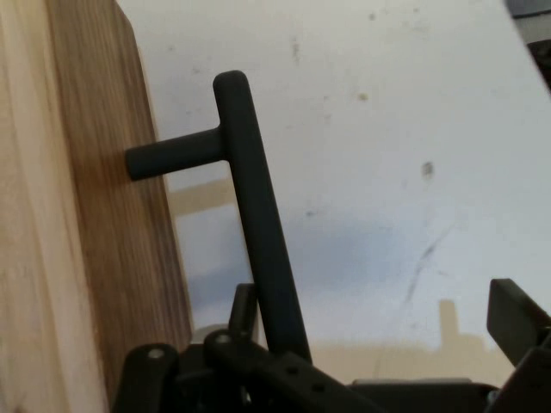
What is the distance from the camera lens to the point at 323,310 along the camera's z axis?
256mm

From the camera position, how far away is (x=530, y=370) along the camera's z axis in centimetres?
10.7

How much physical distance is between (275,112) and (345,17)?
0.065 metres

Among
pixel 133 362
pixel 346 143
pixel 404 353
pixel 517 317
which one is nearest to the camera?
pixel 133 362

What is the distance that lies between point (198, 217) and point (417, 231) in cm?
11.2

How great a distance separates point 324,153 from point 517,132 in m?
0.096

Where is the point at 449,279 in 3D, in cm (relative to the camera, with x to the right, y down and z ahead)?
(8.3, 3.5, 25.2)

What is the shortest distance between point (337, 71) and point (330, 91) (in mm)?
12

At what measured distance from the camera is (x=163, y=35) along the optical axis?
0.297m

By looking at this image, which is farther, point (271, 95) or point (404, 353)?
point (271, 95)

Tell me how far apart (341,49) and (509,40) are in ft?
0.282

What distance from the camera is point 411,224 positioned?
0.259 meters

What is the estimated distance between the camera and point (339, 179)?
0.268 m

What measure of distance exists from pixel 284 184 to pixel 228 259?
0.048 m

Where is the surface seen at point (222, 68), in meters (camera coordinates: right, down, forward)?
(-0.030, -0.076, 0.288)

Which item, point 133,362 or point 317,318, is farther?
point 317,318

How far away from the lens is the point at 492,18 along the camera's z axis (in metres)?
0.276

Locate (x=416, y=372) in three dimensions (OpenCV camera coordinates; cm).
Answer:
(6.5, 7.8, 24.5)

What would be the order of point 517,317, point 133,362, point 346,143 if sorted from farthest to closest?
point 346,143
point 517,317
point 133,362

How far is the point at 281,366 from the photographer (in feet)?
0.362

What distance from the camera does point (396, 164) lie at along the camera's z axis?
0.873ft

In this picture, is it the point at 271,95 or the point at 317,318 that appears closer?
the point at 317,318

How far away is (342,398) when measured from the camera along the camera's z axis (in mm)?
96
